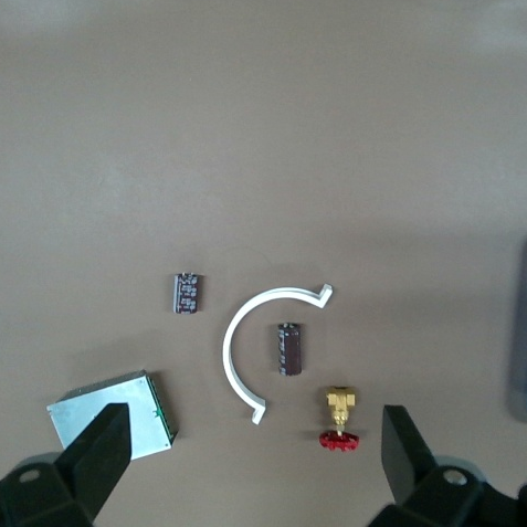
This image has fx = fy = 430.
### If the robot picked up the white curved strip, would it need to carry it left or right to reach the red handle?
right

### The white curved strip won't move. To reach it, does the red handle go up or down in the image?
up

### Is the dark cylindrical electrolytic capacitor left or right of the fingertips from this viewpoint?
right

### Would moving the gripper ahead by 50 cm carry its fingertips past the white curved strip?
yes

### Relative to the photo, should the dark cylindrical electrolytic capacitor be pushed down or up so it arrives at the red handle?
down

